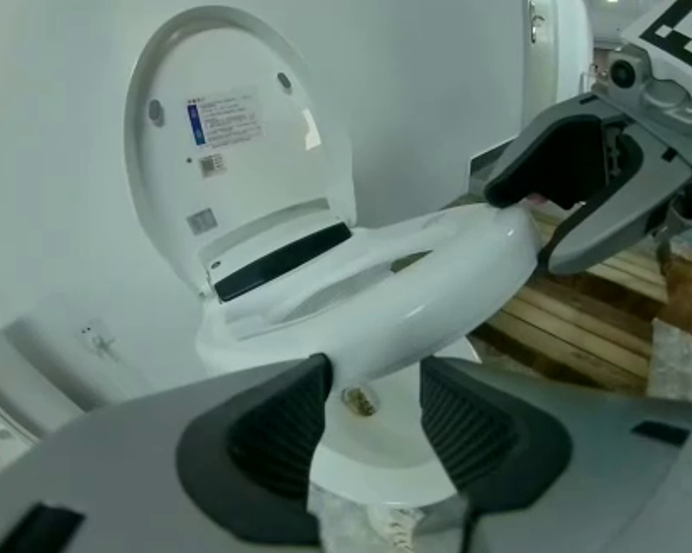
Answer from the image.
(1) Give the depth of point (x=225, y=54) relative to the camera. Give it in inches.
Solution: Approximately 14.4 inches.
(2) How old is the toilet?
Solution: The photo can't tell me how old the toilet is.
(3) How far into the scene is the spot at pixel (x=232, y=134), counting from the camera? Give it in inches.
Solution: Approximately 16.9 inches.
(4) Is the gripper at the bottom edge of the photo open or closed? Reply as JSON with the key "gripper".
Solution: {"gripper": "open"}
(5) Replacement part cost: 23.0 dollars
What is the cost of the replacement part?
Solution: The replacement part costs 23.0 dollars.
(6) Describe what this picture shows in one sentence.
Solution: A white toilet with its lid raised stands by a pale wall, with gripper jaws in the foreground and another grey gripper at the right by the edge of the seat.
